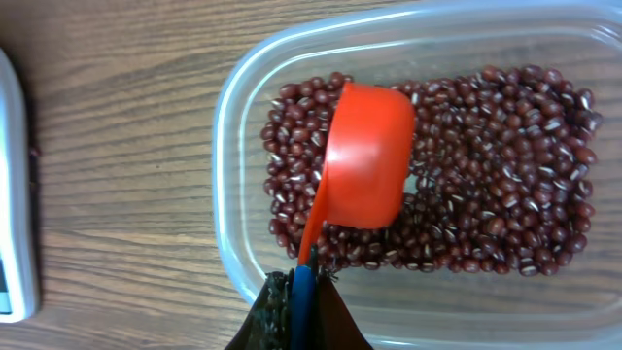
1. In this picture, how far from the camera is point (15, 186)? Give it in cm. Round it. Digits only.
21
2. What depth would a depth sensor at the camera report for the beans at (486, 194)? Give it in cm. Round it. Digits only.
14
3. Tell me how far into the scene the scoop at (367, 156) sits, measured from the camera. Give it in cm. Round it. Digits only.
11
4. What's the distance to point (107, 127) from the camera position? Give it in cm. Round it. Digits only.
22
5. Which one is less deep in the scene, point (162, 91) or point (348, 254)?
point (348, 254)
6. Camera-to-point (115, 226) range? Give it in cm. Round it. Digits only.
22
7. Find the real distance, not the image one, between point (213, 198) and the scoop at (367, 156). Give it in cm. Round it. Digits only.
12
